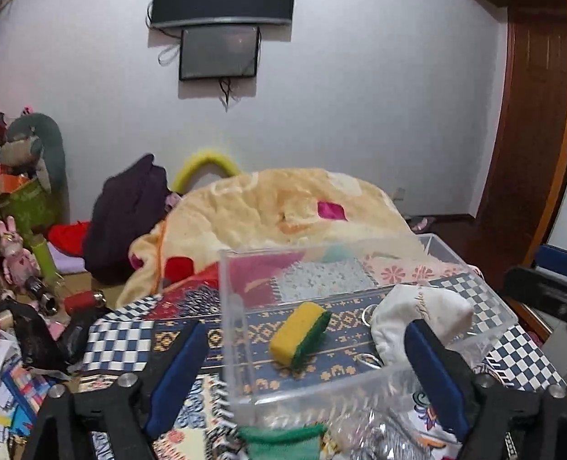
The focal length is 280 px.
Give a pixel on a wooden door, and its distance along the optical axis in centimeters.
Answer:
(529, 114), 131.1 centimeters

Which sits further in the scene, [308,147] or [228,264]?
[308,147]

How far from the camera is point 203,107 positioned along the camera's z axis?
1.349 meters

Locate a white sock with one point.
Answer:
(425, 313)

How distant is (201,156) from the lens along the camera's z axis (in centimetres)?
145.5

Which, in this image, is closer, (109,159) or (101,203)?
(101,203)

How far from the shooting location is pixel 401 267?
1.075 feet

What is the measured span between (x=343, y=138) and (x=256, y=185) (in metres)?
0.983

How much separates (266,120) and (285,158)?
25.3 centimetres

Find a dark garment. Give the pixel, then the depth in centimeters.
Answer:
(124, 222), 69.9 centimeters

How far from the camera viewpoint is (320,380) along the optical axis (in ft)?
0.734

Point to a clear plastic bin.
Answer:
[261, 397]

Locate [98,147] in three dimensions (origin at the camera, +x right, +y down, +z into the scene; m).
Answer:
(-1.052, -0.478, 1.281)

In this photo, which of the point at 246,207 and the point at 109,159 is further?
the point at 109,159

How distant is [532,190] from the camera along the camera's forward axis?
4.569 feet

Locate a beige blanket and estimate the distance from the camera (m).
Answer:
[288, 213], 0.764 m

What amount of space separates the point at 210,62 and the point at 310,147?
751mm

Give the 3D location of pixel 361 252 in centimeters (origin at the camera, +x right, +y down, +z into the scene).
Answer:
(8.8, 2.4, 30.5)

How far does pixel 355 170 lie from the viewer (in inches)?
67.44

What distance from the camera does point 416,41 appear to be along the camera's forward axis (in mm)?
1346

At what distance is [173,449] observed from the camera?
0.522 feet

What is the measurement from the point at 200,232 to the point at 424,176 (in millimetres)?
1734

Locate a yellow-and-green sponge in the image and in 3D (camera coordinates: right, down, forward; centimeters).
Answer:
(299,335), at (1.3, 9.1, 22.7)
